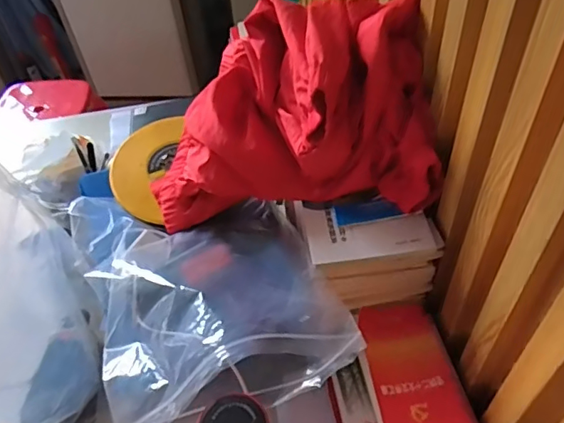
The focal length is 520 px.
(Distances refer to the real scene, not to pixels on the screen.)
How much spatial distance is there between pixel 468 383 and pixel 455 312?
8.6 cm

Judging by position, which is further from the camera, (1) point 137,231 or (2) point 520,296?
(1) point 137,231

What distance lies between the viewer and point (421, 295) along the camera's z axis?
2.242 feet

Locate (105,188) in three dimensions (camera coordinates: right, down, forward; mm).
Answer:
(-249, -32, 745)

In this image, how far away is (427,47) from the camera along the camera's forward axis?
0.565 m

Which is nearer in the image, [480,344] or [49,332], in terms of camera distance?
[480,344]

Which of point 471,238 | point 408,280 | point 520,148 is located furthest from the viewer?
point 408,280

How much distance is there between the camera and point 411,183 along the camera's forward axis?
592 mm

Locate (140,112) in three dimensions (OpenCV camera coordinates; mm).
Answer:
(-286, -201, 1070)

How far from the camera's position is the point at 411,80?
0.596 metres

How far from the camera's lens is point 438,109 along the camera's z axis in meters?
0.565

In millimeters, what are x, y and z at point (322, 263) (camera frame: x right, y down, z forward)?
(45, 59, 583)

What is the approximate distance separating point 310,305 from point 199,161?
22.0 centimetres

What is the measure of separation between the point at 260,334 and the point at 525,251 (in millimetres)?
249

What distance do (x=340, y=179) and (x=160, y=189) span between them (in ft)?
0.762

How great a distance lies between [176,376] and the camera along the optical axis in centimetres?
49.9

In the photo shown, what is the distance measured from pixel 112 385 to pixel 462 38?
476 millimetres

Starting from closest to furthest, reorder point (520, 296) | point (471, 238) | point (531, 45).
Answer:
point (531, 45)
point (520, 296)
point (471, 238)

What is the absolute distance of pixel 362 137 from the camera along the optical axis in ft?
1.979

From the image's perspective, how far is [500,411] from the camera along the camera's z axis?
1.790 feet

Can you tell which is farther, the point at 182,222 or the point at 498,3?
the point at 182,222

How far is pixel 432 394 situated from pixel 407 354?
5.2cm

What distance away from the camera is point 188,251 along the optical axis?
630 millimetres
